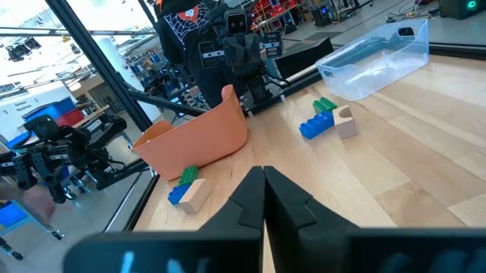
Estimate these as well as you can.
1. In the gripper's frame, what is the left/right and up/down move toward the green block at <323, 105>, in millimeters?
Right by 155mm, then down by 64mm.
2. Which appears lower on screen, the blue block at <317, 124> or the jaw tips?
The jaw tips.
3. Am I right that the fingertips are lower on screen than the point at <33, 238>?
No.
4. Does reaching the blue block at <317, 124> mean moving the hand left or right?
Right.
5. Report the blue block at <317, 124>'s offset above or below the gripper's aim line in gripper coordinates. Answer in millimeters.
Down by 87mm.
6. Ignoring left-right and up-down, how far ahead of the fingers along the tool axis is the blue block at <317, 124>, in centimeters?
33.5cm.
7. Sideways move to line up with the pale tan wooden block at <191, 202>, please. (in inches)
Left by 3.9in.
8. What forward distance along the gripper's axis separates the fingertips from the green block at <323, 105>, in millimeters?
393mm.
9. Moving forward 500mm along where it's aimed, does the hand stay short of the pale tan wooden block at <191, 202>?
No.
